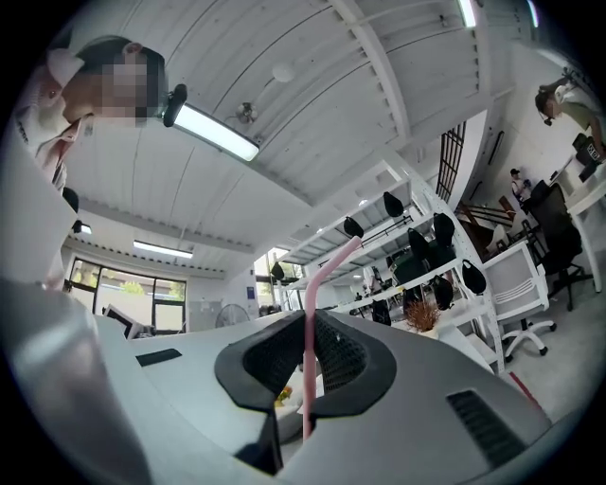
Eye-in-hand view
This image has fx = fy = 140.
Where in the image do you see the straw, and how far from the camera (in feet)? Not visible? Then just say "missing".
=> [309, 313], 0.3ft
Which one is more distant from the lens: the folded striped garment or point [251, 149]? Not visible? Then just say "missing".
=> missing
